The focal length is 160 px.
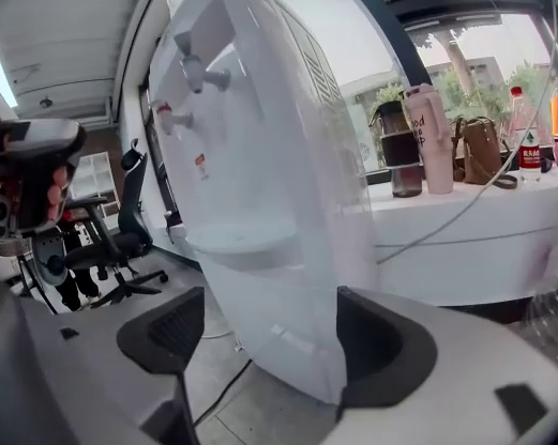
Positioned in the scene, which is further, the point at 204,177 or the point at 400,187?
the point at 400,187

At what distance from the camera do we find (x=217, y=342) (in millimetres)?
515

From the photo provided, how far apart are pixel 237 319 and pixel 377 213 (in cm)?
40.2

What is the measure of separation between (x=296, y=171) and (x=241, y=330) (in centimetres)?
38.8

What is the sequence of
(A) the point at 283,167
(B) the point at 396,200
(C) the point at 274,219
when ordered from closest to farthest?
(A) the point at 283,167, (C) the point at 274,219, (B) the point at 396,200

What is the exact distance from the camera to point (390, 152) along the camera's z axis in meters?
0.35

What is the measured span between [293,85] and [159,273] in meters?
1.48

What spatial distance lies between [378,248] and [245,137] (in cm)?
38.8

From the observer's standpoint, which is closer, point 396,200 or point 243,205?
point 243,205

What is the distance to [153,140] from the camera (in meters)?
1.68

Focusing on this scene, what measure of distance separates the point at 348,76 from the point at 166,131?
2.368 feet

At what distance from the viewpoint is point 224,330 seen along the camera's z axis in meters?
0.57

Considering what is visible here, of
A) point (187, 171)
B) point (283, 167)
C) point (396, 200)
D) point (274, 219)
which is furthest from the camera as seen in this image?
point (396, 200)

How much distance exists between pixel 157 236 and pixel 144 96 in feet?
6.81

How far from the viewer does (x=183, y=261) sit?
4.533 feet

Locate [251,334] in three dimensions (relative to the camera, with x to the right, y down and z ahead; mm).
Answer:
(-59, 254, 327)

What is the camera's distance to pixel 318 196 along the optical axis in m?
0.13

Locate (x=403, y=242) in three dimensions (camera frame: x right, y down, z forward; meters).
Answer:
(0.291, 0.049, 0.335)

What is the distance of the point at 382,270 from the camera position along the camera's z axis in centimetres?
38.6

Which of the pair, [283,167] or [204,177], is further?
[204,177]

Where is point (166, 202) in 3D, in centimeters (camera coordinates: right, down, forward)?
(-153.7, -25.8, 191.6)

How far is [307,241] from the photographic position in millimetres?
148

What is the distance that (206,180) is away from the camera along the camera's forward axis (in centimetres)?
24.5
